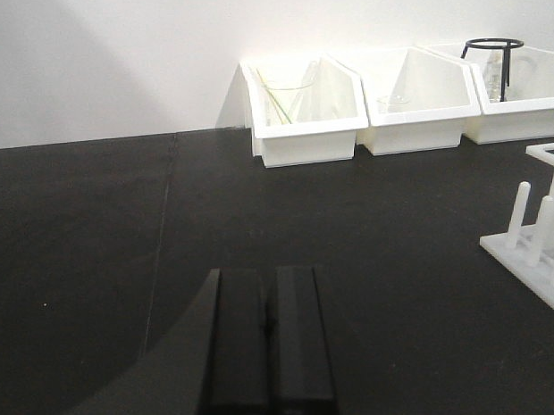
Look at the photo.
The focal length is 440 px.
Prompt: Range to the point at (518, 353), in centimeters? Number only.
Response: 32

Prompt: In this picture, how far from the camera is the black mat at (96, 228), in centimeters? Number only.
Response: 50

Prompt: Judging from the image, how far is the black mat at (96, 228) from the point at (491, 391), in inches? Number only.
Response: 16

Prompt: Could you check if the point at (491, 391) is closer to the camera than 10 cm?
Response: No.

